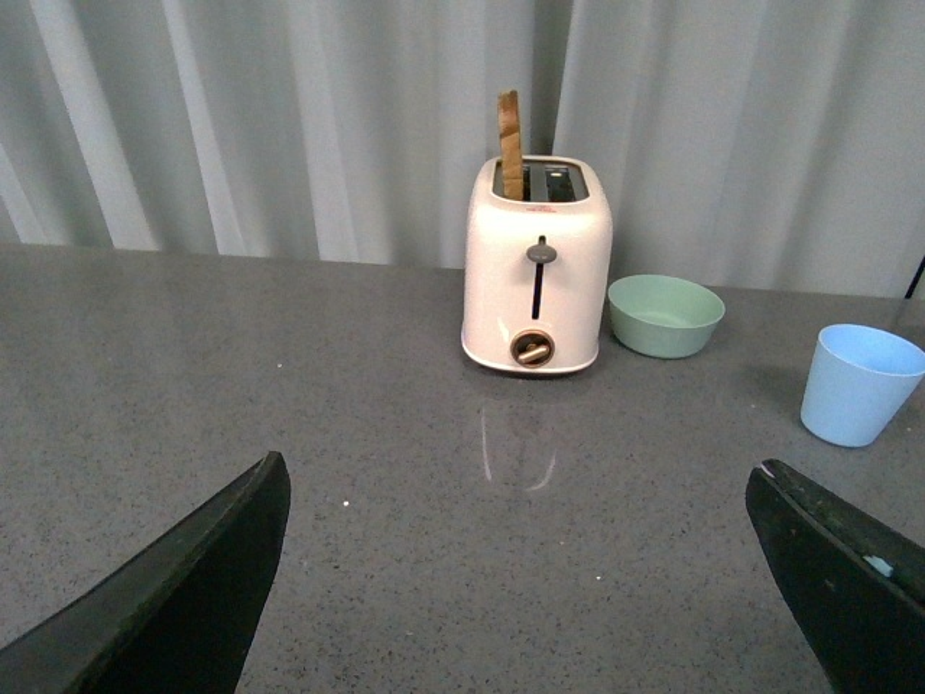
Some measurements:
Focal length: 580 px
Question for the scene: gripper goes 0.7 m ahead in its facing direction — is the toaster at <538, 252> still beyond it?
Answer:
no
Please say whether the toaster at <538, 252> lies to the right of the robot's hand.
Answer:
yes
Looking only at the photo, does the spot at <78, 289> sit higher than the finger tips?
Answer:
yes
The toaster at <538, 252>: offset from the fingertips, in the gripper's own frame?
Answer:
right by 0.054 m, down by 0.093 m, forward by 0.370 m
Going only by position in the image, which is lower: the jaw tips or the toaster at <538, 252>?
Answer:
the jaw tips
